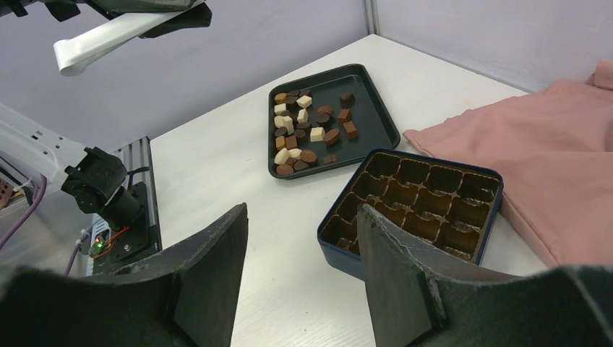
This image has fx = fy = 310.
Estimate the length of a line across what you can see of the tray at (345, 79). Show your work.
Physical size: about 24.1 cm
Edges: (269, 138), (383, 104)
Size in the image = sqrt((383 - 269)^2 + (138 - 104)^2) = 119 px
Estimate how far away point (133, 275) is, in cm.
6.4
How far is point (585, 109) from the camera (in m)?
0.44
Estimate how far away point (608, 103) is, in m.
0.44
